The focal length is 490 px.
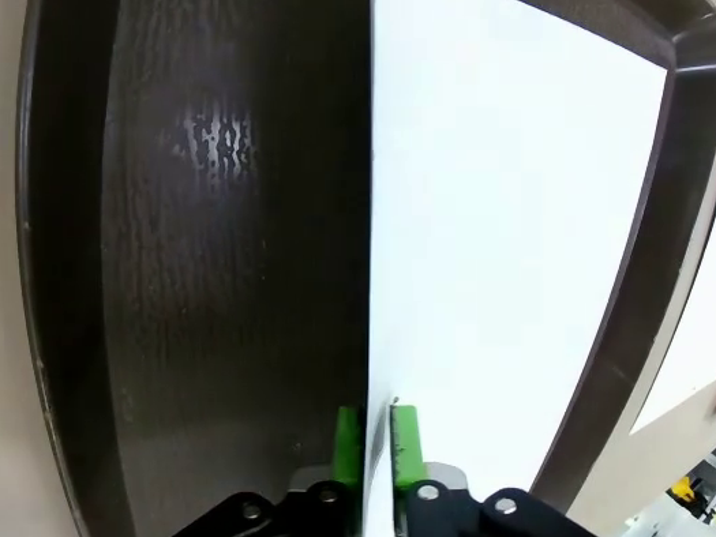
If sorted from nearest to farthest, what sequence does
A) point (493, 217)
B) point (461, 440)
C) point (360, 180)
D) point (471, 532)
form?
point (471, 532), point (360, 180), point (493, 217), point (461, 440)

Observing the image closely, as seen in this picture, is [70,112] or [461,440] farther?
[461,440]

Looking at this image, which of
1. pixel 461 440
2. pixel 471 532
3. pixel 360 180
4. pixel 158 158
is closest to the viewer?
pixel 471 532

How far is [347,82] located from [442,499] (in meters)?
0.113

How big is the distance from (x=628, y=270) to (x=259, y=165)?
210 mm

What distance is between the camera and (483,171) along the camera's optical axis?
16.7cm

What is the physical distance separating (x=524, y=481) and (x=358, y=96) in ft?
0.866

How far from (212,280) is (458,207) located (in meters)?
0.086

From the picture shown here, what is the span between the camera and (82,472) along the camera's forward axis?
0.126 meters

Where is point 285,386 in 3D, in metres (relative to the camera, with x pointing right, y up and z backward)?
(-0.025, -0.041, -0.167)

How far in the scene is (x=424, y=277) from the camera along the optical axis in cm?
17.2

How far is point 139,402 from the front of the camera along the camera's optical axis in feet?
0.465

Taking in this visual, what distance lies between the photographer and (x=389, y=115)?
140 millimetres

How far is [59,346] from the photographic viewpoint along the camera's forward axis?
0.358 feet

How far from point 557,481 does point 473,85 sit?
0.266 meters

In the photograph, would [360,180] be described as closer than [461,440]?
Yes

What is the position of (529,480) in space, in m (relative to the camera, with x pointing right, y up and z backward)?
(0.113, -0.139, -0.290)

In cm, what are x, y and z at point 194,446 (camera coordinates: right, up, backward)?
(-5.7, -6.2, -15.8)

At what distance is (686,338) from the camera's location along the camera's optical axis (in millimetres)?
353

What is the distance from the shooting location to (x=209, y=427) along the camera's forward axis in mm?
158

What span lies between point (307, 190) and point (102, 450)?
0.106m

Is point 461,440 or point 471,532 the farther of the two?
point 461,440

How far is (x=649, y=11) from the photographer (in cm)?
17.5
